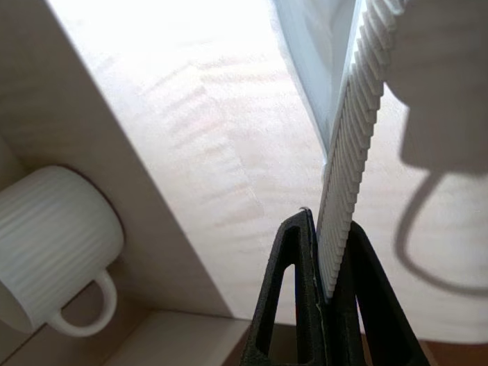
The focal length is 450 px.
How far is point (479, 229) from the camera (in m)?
0.212
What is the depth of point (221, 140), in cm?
24.8
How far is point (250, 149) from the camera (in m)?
0.242
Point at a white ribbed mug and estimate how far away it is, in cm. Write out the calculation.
Position in the image: (33, 244)
Edge pixels: (0, 192), (88, 334)
Size in pixels = sqrt((88 - 0)**2 + (334 - 192)**2) = 167 px
True size ~ 12.2 cm
Depth = focal length * true size / size in pixels = 450 * 12.2 / 167 = 32.9 cm
